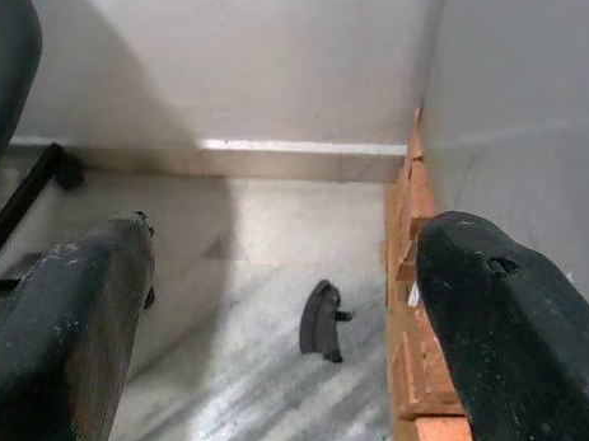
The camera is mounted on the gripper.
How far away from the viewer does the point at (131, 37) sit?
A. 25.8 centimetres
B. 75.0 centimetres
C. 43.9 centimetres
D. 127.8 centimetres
B
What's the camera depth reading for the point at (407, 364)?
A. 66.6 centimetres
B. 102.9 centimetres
A
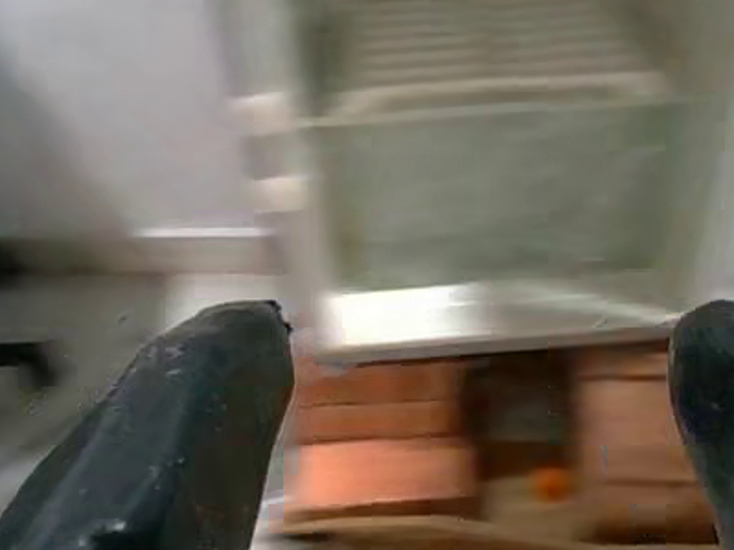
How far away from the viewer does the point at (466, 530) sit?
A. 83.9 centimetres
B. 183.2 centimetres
A
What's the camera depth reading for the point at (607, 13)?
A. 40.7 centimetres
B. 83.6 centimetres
B
